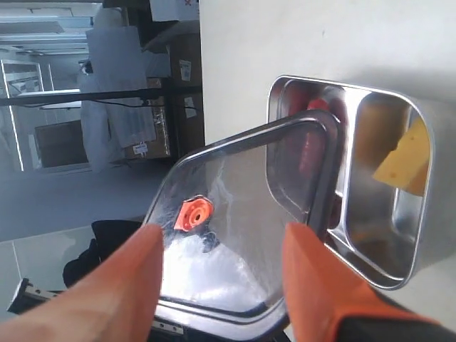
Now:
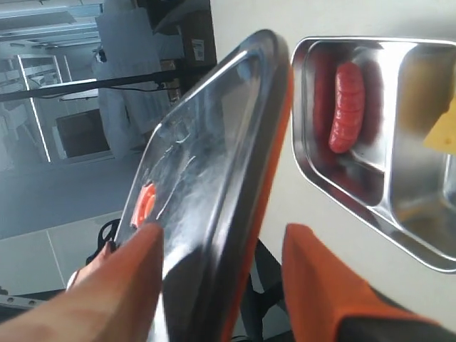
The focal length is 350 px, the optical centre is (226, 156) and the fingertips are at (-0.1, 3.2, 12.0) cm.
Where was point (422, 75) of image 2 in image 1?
[376, 117]
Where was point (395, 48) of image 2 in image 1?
[355, 93]
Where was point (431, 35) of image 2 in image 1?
[382, 86]
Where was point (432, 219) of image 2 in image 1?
[382, 242]
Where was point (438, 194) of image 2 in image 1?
[388, 221]
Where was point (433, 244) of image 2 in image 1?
[380, 265]
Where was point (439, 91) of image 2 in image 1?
[390, 131]
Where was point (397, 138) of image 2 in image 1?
[353, 169]
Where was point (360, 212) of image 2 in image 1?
[320, 234]
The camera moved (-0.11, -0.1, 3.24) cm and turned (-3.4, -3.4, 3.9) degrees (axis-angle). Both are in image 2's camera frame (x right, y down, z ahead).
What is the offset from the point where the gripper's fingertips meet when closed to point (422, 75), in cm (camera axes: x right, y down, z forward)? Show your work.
Same point in image 1: (376, 117)
Lens distortion: small
Corrected for the turn = (376, 117) rotated by (3.4, 3.4, -3.9) degrees = (399, 83)
Parallax in x = 399 - 422 = -23 px
Pixels from centre = 399 - 226 = 173 px
Depth = (focal length * move right - pixels from centre * move ahead) / parallax = (350 * (-0.11) - 173 * 3.24) / (-23) = (-38.5 - 560.52) / (-23) = -599.02 / (-23) = 26.0 cm
Right of the camera: about 14.3 cm
Down from the camera: about -6.0 cm
Offset = (right, down, depth) - fingertips = (14.3, -6.0, 26.0) - (-0.1, 3.2, 12.0) = (14.4, -9.2, 14.0) cm
Between the fingers? no
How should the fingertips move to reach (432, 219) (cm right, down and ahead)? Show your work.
Same point in image 1: (382, 242)
Lens distortion: small
Corrected for the turn = (382, 242) rotated by (3.4, 3.4, -3.9) degrees = (410, 211)
Parallax in x = 410 - 432 = -22 px
Pixels from centre = 410 - 226 = 184 px
Depth = (focal length * move right - pixels from centre * move ahead) / parallax = (350 * (-0.11) - 184 * 3.24) / (-22) = (-38.5 - 596.16) / (-22) = -634.66 / (-22) = 28.8 cm
Right of the camera: about 16.7 cm
Down from the camera: about 5.1 cm
Offset = (right, down, depth) - fingertips = (16.7, 5.1, 28.8) - (-0.1, 3.2, 12.0) = (16.8, 1.9, 16.8) cm
Between the fingers? no
